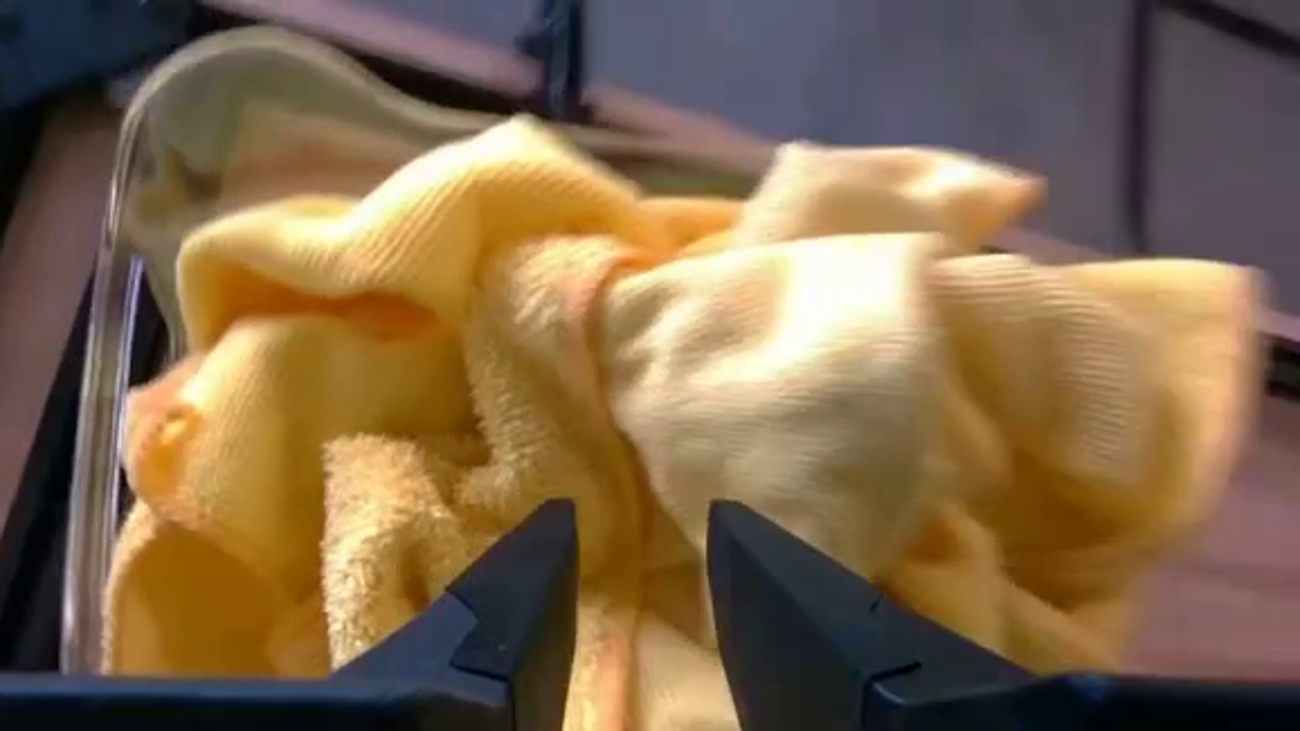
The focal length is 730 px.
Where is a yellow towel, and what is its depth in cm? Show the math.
Location: (498, 338)
Endpoints: (129, 429), (1205, 514)
Size in the image = sqrt((1205 - 129)^2 + (514 - 429)^2) = 1079 px
Actual size ≈ 23.5 cm
Distance = focal length * actual size / size in the image = 730 * 23.5 / 1079 = 15.9 cm
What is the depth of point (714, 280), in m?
0.149
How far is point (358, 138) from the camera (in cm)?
21.6
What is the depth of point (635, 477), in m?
0.159
